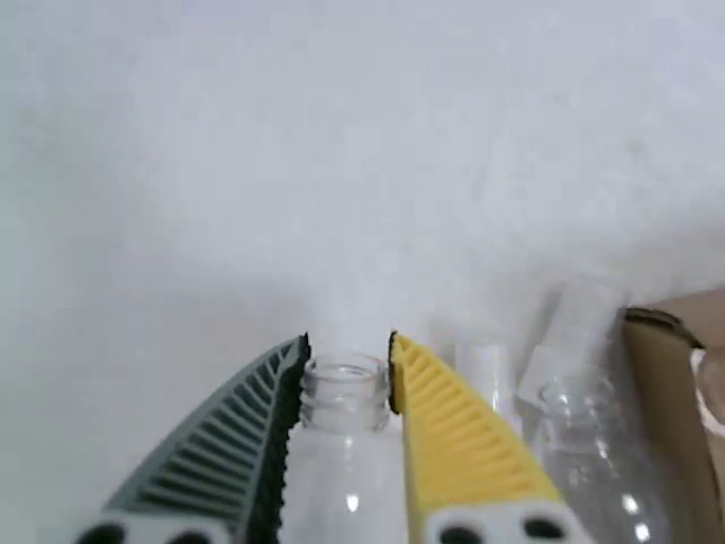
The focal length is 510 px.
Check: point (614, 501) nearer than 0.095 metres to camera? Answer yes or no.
no
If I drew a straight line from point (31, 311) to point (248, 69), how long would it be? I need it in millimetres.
114 millimetres
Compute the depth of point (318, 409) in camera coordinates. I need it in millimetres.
121 millimetres
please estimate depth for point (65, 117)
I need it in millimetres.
177 millimetres
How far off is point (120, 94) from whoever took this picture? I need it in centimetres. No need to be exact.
17 centimetres
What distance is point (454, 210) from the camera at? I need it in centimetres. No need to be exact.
16 centimetres
